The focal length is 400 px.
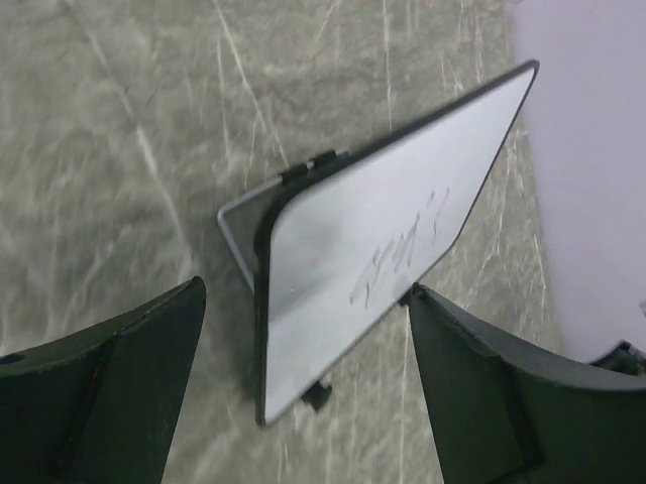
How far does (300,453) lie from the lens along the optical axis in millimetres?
330

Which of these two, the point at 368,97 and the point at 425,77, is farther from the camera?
the point at 425,77

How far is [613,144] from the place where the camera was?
635mm

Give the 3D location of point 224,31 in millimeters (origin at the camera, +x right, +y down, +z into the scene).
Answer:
(-75, -164, 302)

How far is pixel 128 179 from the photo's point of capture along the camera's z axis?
9.94 inches

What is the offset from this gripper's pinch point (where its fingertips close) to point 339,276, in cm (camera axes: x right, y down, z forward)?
(1.6, 0.1, 8.0)

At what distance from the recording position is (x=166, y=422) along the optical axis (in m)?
0.12

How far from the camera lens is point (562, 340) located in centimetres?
74.1

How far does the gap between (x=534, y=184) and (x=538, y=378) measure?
0.72 meters

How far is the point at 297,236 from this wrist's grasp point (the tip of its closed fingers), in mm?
27

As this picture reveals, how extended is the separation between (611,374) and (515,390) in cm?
2.2

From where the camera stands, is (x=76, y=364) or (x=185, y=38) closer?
(x=76, y=364)

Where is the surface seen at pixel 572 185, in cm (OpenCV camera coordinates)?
(44.5, -10.6, 69.3)

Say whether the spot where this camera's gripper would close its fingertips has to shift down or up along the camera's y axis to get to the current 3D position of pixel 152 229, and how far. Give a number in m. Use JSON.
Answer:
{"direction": "up", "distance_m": 0.028}

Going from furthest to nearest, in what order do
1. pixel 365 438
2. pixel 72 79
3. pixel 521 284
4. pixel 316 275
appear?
pixel 521 284 > pixel 365 438 > pixel 72 79 > pixel 316 275

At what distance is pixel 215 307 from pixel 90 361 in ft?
0.70

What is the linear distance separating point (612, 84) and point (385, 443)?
2.100 feet

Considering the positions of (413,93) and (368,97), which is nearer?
(368,97)

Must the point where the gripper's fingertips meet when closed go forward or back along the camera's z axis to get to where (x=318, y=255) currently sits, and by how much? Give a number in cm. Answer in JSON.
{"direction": "forward", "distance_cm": 4.3}

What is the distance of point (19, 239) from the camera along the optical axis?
214 mm

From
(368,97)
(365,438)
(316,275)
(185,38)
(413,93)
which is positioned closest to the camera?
(316,275)

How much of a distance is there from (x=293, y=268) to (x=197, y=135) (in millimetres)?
158

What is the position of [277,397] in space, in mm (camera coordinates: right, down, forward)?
(-30, 102, 263)

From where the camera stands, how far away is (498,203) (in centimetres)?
58.8

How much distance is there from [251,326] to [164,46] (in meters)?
0.21

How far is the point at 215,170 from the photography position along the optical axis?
0.959 ft

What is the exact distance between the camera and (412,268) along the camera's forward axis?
35.4cm
